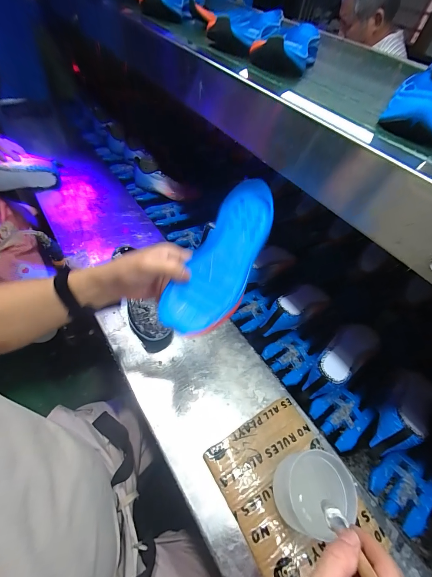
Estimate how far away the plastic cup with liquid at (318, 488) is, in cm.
35.8
